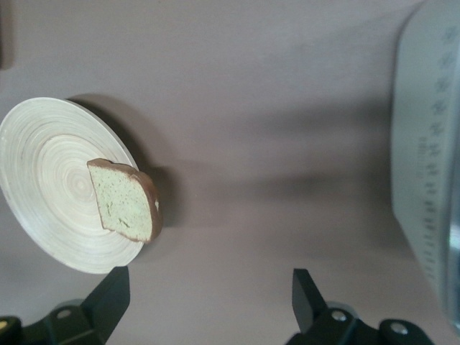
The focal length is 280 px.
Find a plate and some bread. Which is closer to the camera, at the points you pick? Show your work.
Plate: at (50, 136), depth ≈ 43.6 cm
Bread: at (126, 195), depth ≈ 37.8 cm
Comparison: 37.8 < 43.6
Closer to the camera: bread
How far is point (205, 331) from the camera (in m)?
0.500
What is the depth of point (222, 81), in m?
0.346
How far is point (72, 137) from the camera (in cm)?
42.7
